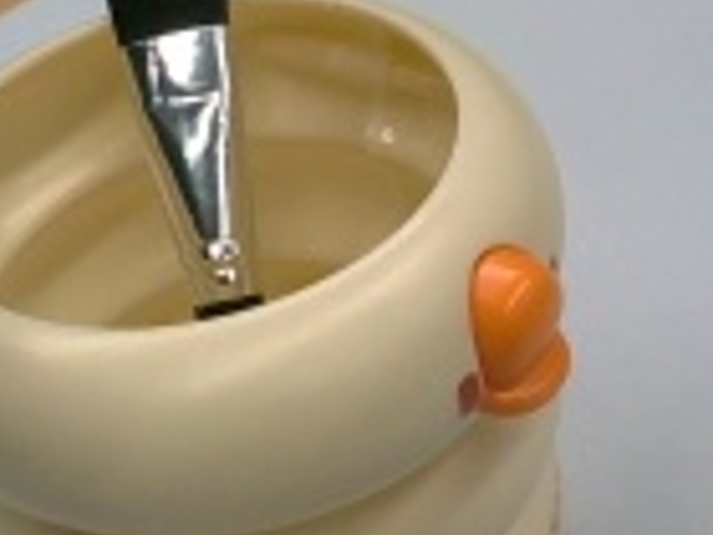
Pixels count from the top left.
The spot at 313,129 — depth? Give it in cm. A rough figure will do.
21 cm

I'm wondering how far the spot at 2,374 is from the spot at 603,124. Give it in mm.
216 mm

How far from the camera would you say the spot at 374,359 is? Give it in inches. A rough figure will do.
5 in

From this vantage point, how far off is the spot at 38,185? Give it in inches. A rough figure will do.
8 in

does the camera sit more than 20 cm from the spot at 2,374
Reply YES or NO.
NO

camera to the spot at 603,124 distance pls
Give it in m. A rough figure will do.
0.31 m

